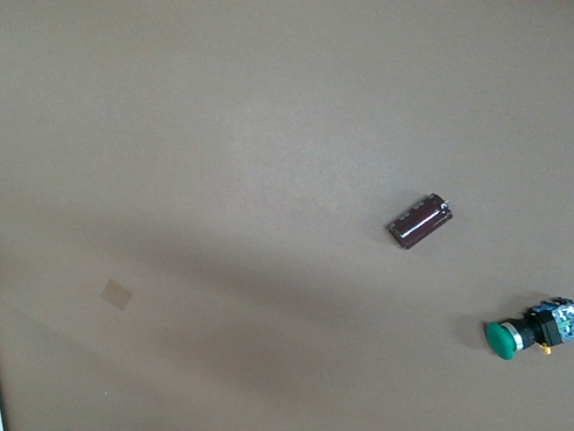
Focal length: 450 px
Could you tell me the width of the brown capacitor?
Answer:
29 mm
Let me know the length of the brown capacitor.
Answer:
55 mm
